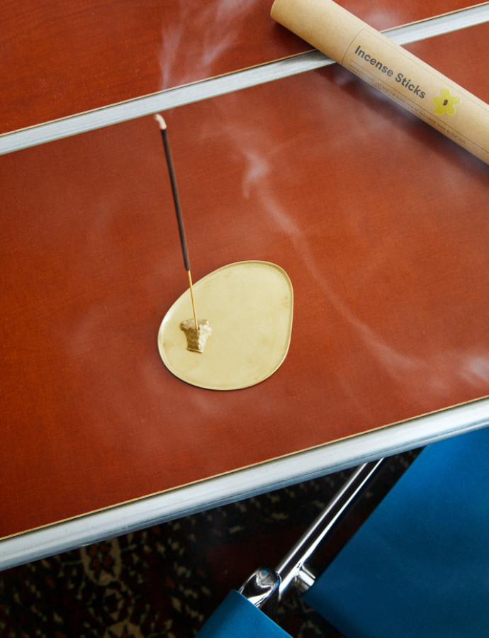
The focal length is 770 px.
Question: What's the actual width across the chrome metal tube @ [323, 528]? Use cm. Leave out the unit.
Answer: 2.3

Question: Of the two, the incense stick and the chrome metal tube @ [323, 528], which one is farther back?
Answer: chrome metal tube

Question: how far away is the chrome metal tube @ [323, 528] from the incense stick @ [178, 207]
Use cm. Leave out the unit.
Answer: 44.7

